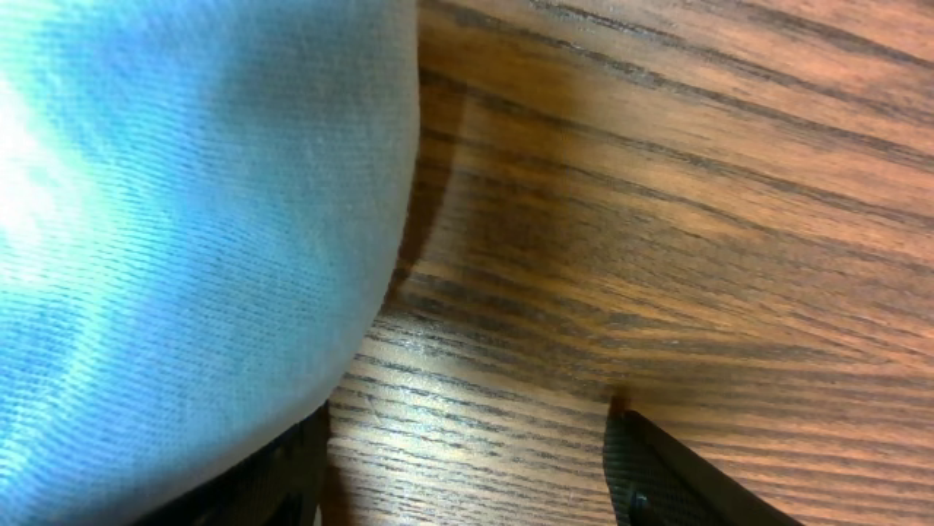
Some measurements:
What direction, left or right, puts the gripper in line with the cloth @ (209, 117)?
I'd say left.
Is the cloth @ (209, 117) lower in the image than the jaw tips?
No.
